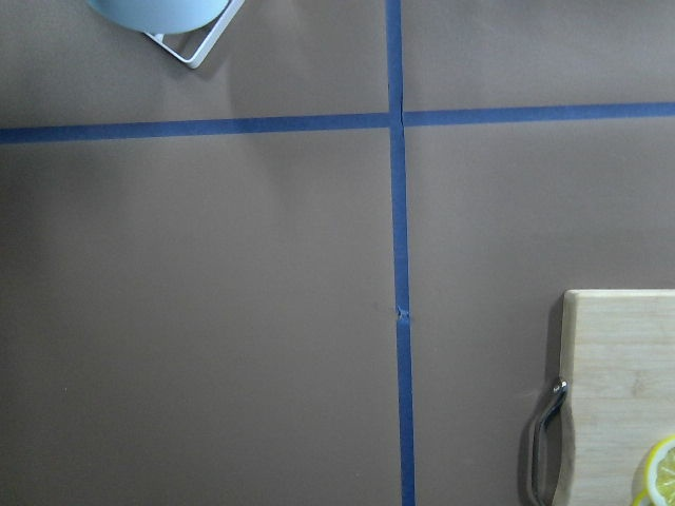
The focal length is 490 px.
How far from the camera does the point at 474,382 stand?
354mm

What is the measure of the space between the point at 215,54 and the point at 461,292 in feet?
0.766

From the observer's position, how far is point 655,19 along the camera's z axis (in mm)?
334

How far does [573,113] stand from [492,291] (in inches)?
5.32

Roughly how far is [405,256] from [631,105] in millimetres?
188

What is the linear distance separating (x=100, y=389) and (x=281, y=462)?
0.138m

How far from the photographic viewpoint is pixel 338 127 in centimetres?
33.4

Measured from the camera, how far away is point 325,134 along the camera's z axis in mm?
334

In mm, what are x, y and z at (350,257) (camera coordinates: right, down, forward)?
(9, 1, 342)

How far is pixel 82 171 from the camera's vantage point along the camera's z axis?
33.0cm

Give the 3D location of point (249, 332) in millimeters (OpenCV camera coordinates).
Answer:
(-62, 54, 345)

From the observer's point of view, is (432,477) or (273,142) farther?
(432,477)

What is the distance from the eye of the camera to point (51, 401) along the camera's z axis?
344 mm

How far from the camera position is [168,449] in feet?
1.151

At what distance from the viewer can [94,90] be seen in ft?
1.067

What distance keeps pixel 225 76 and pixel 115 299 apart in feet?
0.558

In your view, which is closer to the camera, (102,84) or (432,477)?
(102,84)

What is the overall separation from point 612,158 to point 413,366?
0.201 meters

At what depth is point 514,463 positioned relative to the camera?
0.360 meters

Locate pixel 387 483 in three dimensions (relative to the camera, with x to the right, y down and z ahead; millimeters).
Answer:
(36, 167, 359)

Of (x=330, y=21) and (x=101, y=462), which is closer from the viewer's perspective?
(x=330, y=21)
